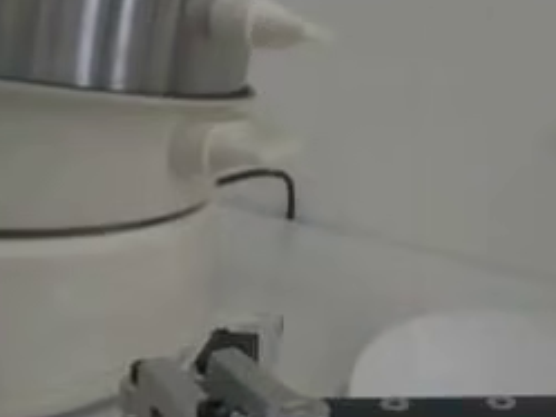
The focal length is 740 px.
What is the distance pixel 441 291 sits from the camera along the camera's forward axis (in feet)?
1.949

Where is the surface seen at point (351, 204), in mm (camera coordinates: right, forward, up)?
(74, 720, 5)

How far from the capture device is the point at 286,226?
27.84 inches

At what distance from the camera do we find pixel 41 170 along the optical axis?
300mm

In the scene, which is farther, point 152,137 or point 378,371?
point 378,371

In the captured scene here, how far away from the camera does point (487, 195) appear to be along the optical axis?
2.250ft

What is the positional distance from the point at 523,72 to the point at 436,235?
17.7 centimetres

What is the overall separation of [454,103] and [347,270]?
19.9cm

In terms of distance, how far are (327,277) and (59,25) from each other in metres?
0.348

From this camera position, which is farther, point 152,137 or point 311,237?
point 311,237

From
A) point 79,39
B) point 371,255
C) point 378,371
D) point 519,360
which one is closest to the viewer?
point 79,39

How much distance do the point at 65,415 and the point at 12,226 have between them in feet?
0.342

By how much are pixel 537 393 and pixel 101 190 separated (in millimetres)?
280

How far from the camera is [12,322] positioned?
0.311m

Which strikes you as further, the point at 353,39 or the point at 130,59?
the point at 353,39

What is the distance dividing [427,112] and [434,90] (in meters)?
0.022

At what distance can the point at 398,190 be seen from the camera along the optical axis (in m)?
0.707

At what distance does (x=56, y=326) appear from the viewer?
323 millimetres

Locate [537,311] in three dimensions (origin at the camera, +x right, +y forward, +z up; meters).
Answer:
(0.212, 0.583, -0.085)

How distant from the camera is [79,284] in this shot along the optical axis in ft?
1.060

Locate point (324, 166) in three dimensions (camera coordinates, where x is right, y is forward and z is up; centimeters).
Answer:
(4.8, 72.1, 4.2)

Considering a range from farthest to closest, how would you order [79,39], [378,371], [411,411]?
[378,371]
[79,39]
[411,411]

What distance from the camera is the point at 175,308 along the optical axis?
0.373 meters
